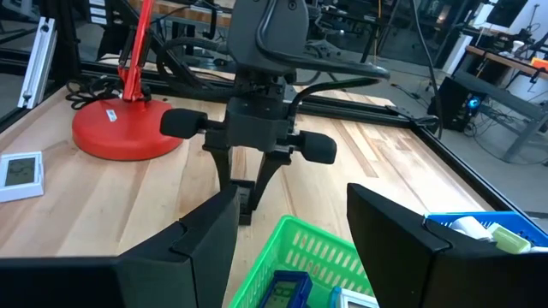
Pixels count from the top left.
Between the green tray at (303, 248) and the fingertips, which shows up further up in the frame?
the fingertips
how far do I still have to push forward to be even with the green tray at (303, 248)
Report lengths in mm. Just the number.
120
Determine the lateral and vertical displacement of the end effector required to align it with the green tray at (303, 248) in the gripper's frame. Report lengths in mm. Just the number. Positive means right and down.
[18, 124]
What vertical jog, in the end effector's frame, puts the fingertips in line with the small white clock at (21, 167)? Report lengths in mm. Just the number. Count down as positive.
66
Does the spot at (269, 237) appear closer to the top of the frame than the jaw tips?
no
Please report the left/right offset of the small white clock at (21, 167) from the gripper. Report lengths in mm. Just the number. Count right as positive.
-282
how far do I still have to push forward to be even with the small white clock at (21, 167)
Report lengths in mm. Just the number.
177
